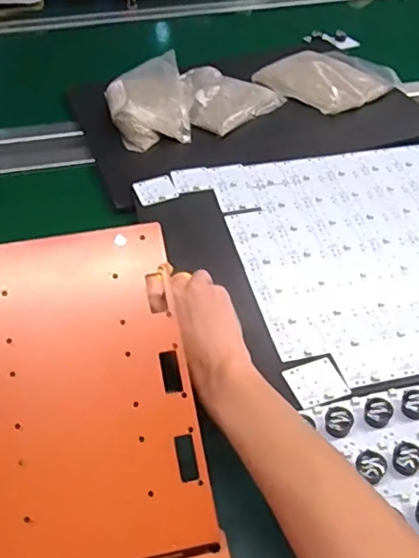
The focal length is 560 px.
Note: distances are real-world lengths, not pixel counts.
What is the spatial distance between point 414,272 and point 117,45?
912 mm

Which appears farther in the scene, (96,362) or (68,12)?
(68,12)

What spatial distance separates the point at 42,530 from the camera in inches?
13.74

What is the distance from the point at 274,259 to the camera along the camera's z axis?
61.2 cm

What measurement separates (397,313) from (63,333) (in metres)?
0.332

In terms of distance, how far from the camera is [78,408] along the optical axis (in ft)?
1.237

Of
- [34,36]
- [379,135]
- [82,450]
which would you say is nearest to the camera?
[82,450]

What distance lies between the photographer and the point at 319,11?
1.243 meters

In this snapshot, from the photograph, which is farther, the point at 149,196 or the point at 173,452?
the point at 149,196

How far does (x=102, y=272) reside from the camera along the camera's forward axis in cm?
41.6

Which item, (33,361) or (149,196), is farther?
(149,196)

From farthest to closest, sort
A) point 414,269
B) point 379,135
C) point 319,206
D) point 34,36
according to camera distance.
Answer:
point 34,36 → point 379,135 → point 319,206 → point 414,269

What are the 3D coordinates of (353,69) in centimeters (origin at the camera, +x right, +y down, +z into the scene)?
(22.6, -32.8, 89.0)

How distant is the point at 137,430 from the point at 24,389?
8.3 centimetres

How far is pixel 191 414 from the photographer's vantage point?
0.384 metres

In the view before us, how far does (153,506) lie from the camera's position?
0.361 m

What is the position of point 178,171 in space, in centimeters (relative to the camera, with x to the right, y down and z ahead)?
(-3.9, -13.7, 72.0)

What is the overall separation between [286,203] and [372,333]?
214mm

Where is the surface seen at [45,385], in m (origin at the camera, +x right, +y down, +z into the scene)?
(-0.113, 0.074, 0.382)

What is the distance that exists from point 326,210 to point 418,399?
0.281 m

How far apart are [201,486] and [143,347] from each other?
104 mm

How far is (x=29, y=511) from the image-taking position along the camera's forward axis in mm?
352

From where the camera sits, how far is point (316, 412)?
0.469 meters
